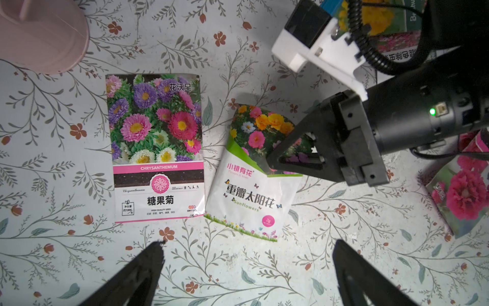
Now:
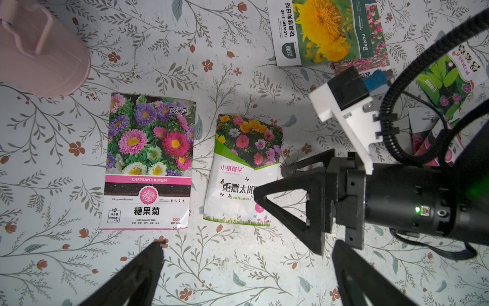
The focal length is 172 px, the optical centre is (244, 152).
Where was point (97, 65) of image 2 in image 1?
[97, 37]
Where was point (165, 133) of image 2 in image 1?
[170, 114]
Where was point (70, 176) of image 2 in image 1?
[72, 160]
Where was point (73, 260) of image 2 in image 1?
[79, 246]
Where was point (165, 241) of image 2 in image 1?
[171, 233]
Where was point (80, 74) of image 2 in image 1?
[77, 46]
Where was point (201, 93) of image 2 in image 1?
[211, 72]
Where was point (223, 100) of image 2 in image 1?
[237, 81]
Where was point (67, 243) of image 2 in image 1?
[72, 228]
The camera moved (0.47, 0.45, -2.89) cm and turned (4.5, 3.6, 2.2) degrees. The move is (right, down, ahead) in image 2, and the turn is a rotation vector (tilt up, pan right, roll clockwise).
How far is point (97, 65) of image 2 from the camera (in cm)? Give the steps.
In image 1: (97, 37)
Lens distortion: small, but non-square pixels can throw off triangulation
Estimated depth ≈ 23.6 cm
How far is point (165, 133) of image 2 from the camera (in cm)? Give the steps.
In image 1: (170, 114)
Lens distortion: small
Without the rotation = (170, 114) rotated by (-4.5, -3.6, -2.2) degrees = (157, 130)
Parallax in x = 157 − 165 = -8 px, too small to triangulate
Estimated depth ≈ 24.7 cm
